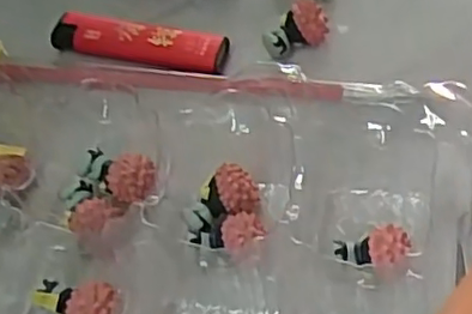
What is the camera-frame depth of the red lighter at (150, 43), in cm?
31.9
